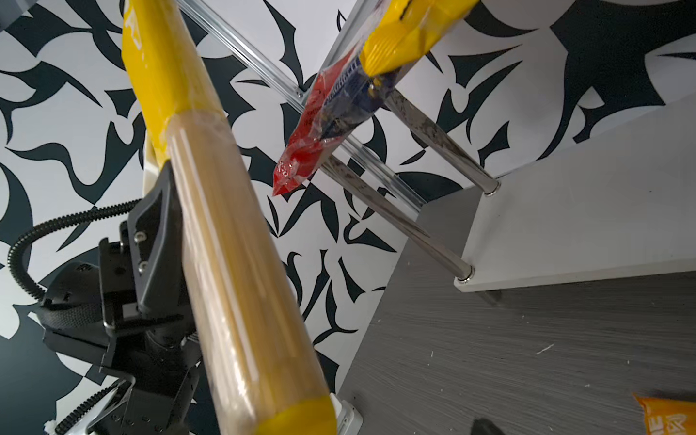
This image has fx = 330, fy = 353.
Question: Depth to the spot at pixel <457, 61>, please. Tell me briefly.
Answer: 23.7 in, roughly.

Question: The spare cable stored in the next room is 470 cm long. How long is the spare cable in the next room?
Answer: 470 cm

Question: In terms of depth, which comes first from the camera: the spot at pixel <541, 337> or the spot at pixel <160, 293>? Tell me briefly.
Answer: The spot at pixel <160, 293> is nearer the lens.

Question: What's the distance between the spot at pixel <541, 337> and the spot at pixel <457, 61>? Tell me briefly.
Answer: Best guess: 17.4 in.

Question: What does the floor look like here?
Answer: It is a dark grey floor with a streaky, wood-like grain.

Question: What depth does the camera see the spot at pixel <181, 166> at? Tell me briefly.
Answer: The spot at pixel <181, 166> sits about 5.7 in away.

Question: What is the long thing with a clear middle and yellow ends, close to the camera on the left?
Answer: It looks like a long package of pale tan food, possibly dry pasta, in a clear and yellow wrapper.

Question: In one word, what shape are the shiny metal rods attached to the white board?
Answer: Cylindrical

